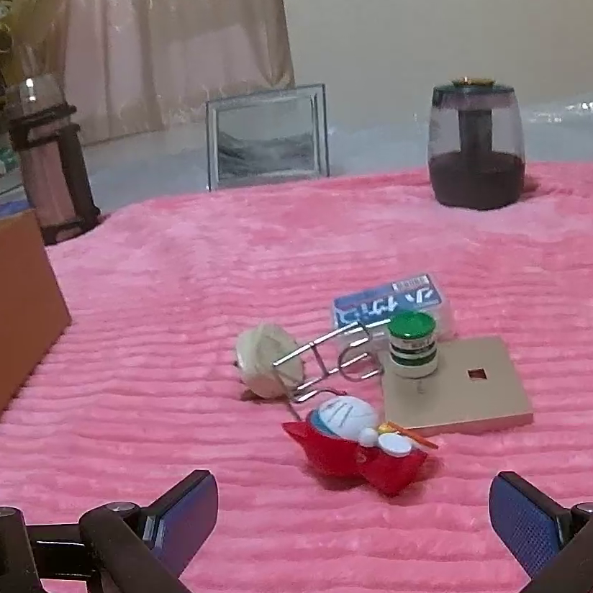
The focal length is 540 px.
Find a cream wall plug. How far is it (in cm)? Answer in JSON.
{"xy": [264, 358], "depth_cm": 35.9}
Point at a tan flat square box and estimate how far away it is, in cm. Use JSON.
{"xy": [464, 394], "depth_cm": 32.9}
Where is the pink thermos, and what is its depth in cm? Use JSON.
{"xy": [50, 163], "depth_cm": 72.7}
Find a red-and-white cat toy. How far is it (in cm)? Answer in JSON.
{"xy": [360, 440], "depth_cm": 26.6}
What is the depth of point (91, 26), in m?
1.860
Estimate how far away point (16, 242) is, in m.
0.421
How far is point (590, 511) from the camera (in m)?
0.090
